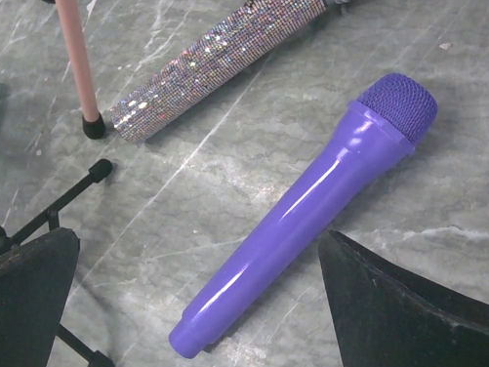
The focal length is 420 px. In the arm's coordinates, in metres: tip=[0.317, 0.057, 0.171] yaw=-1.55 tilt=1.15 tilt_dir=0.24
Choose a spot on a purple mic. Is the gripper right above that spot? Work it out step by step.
Purple mic: pixel (307, 216)
Going straight down, the gripper lands at: (301, 258)
Gap right in the picture ≈ 0.009 m
Gap up in the picture ≈ 0.025 m
Picture right, in the arm's axes = (cos(yaw), sin(yaw)) = (cos(-1.55), sin(-1.55)) = (0.021, -1.000)
Picture up, in the arm's axes = (-sin(yaw), cos(yaw)) = (1.000, 0.021)
Move = gap right × picture right + gap up × picture up = 0.009 × (0.021, -1.000) + 0.025 × (1.000, 0.021) = (0.025, -0.008) m
Target = tip + move = (0.317, 0.057) + (0.025, -0.008) = (0.342, 0.049) m
Length of the move = √(0.025² + (-0.008)²) = 0.026 m
Lined up (within 0.02 m)? 0.026 ≥ 0.02, so no
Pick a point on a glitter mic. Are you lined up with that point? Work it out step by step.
Glitter mic: pixel (230, 50)
Going straight down, the gripper lands at: (301, 258)
Gap right in the picture ≈ -0.040 m
Gap up in the picture ≈ 0.150 m
Picture right, in the arm's axes = (cos(yaw), sin(yaw)) = (cos(-1.55), sin(-1.55)) = (0.021, -1.000)
Picture up, in the arm's axes = (-sin(yaw), cos(yaw)) = (1.000, 0.021)
Move = gap right × picture right + gap up × picture up = -0.040 × (0.021, -1.000) + 0.150 × (1.000, 0.021) = (0.149, 0.043) m
Target = tip + move = (0.317, 0.057) + (0.149, 0.043) = (0.466, 0.100) m
Length of the move = √(0.149² + 0.043²) = 0.155 m
Lined up (within 0.02 m)? 0.155 ≥ 0.02, so no
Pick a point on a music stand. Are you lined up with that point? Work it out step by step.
Music stand: pixel (68, 40)
Going straight down, the gripper lands at: (301, 258)
Gap right in the picture ≈ -0.137 m
Gap up in the picture ≈ 0.151 m
Picture right, in the arm's axes = (cos(yaw), sin(yaw)) = (cos(-1.55), sin(-1.55)) = (0.021, -1.000)
Picture up, in the arm's axes = (-sin(yaw), cos(yaw)) = (1.000, 0.021)
Move = gap right × picture right + gap up × picture up = -0.137 × (0.021, -1.000) + 0.151 × (1.000, 0.021) = (0.148, 0.140) m
Target = tip + move = (0.317, 0.057) + (0.148, 0.140) = (0.465, 0.197) m
Length of the move = √(0.148² + 0.140²) = 0.204 m
Lined up (within 0.02 m)? 0.204 ≥ 0.02, so no
